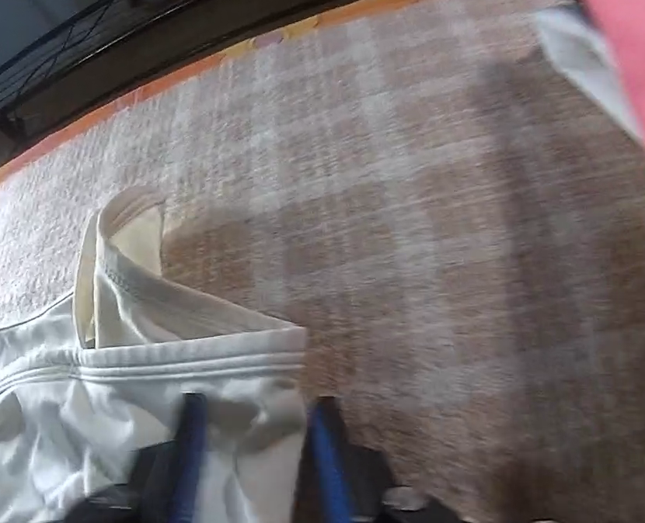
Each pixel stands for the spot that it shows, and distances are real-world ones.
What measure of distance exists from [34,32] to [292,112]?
3.981ft

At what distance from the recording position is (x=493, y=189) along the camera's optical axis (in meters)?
0.14

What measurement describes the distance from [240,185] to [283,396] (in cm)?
9.3

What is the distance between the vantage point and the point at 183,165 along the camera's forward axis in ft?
0.65

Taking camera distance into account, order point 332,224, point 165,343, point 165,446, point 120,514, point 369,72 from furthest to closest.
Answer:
point 369,72 > point 332,224 > point 165,343 > point 165,446 > point 120,514

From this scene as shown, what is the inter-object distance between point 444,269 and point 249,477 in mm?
75

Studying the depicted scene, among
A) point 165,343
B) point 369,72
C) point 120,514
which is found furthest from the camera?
point 369,72

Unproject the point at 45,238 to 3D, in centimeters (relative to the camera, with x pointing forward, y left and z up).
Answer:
(21.5, 14.0, 1.3)

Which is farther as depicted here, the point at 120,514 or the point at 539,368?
the point at 539,368

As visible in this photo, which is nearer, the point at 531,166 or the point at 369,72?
the point at 531,166

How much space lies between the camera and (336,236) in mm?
150

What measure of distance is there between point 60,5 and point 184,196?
1154 millimetres

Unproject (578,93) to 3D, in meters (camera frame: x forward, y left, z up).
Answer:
(0.145, -0.092, 0.059)

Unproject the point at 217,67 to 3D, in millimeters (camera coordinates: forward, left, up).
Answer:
(230, 51, 101)

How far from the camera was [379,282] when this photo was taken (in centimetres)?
13.6

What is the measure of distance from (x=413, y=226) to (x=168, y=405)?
8.6 centimetres

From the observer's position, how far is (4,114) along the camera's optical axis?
0.62 m

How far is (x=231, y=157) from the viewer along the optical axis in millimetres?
187

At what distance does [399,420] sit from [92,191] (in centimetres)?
18.4

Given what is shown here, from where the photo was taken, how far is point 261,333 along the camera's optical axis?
0.11 meters

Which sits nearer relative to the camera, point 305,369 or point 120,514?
point 120,514

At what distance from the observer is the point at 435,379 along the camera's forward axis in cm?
11.7

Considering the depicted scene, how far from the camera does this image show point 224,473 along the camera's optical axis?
10.7cm
